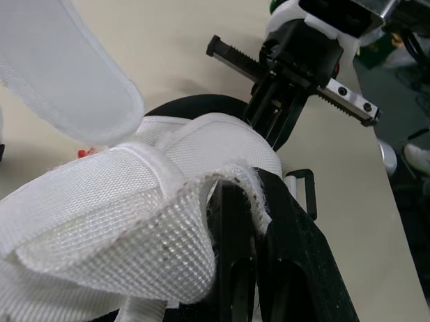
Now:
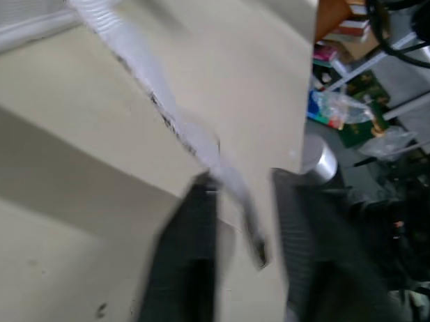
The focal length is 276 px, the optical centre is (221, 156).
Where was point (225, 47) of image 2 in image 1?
[330, 166]
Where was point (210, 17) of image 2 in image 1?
[310, 147]
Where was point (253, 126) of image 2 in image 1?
[375, 220]
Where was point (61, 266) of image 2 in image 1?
out of view
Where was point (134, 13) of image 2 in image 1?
hidden
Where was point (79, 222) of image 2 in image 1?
out of view
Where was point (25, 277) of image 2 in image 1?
out of view
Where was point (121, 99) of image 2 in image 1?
hidden
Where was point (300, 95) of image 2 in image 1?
[384, 159]
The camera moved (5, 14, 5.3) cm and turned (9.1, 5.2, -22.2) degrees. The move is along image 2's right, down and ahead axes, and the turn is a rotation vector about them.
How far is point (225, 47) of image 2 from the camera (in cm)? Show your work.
Same point in image 1: (330, 166)
Lens distortion: small
With the camera's turn undone = (330, 166) rotated by (-9.1, -5.2, 22.2) degrees = (285, 245)
Parallax in y = 245 - 47 = 198 px
Pixels from centre = 245 - 156 = 89 px
Depth = (focal length × move down - pixels from centre × move ahead) / parallax = (276 × 14 - 89 × 5.3) / 198 = (3864 - 471.7) / 198 = 3392.3 / 198 = 17.1 cm
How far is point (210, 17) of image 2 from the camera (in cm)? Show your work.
Same point in image 1: (310, 147)
Lens distortion: small
With the camera's turn undone = (310, 147) rotated by (-9.1, -5.2, 22.2) degrees = (273, 219)
Parallax in y = 219 - 17 = 202 px
Pixels from centre = 219 - 156 = 63 px
Depth = (focal length × move down - pixels from centre × move ahead) / parallax = (276 × 14 - 63 × 5.3) / 202 = (3864 - 333.9) / 202 = 3530.1 / 202 = 17.5 cm
